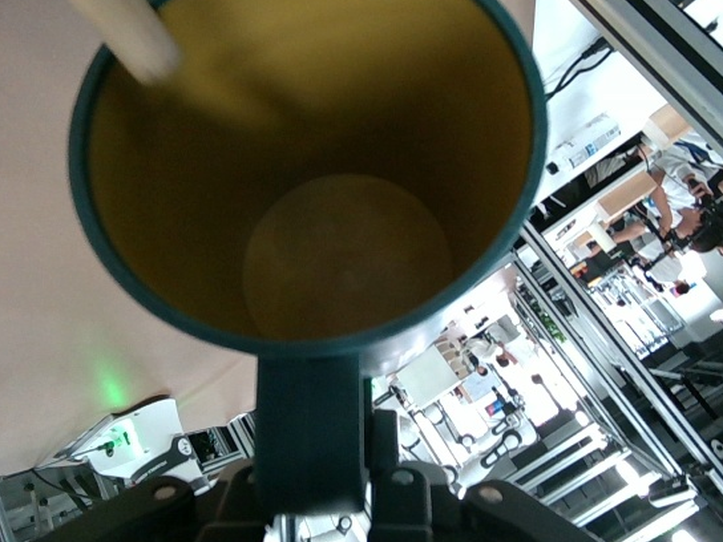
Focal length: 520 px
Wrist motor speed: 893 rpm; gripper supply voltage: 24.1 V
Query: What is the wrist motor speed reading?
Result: 893 rpm
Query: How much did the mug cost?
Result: The photo can't show that.
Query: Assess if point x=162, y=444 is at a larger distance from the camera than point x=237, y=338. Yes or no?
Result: Yes.
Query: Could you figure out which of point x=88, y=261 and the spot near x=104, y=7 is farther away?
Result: Point x=88, y=261.
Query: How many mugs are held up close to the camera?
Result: One
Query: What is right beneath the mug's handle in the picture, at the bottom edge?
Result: The dark gripper
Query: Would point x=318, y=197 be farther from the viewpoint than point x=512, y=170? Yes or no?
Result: Yes.
